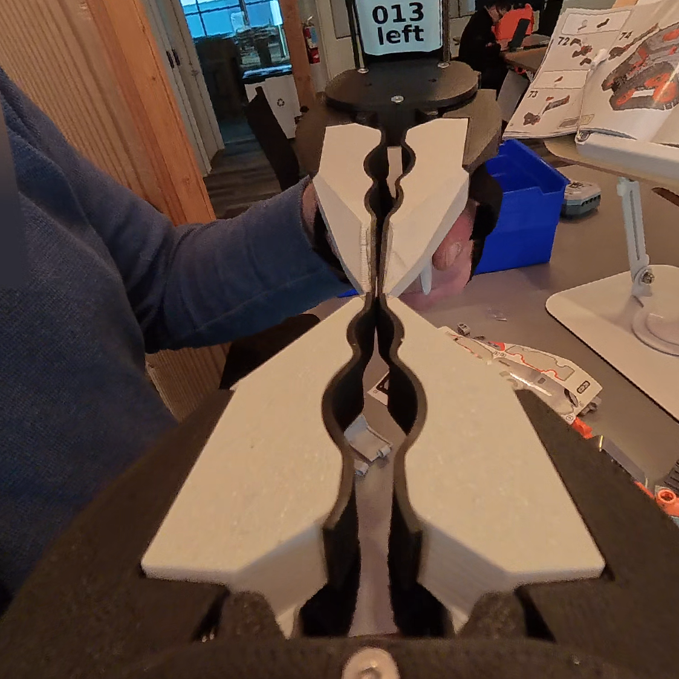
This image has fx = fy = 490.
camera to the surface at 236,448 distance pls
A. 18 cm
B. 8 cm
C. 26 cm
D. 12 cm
B.
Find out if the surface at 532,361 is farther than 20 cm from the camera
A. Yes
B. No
A.
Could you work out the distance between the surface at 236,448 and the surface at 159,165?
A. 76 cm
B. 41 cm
A.
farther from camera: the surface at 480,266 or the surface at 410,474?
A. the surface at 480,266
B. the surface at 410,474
A.
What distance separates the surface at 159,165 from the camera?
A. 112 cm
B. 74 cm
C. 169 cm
B.
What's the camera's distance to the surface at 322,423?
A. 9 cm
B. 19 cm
A.
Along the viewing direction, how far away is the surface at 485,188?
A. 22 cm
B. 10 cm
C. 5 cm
A.
